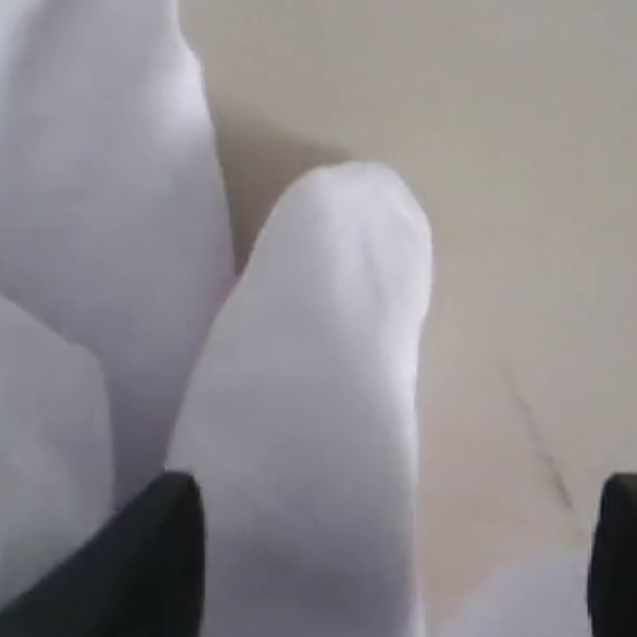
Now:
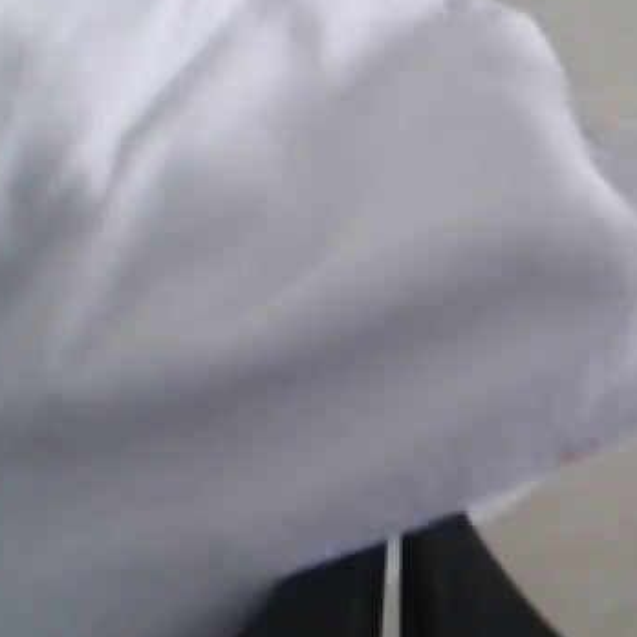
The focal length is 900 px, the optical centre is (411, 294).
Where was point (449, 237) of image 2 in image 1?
out of view
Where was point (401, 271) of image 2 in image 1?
out of view
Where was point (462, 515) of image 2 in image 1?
on the gripper
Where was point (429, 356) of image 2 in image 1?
out of view
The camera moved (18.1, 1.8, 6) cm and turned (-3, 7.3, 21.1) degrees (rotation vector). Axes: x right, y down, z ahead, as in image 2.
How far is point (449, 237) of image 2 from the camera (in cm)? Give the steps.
Match in image 1: out of view, so can't triangulate
Estimated depth ≈ 15.5 cm
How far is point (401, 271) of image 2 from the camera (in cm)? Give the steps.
Match in image 1: out of view, so can't triangulate
Estimated depth ≈ 15.4 cm
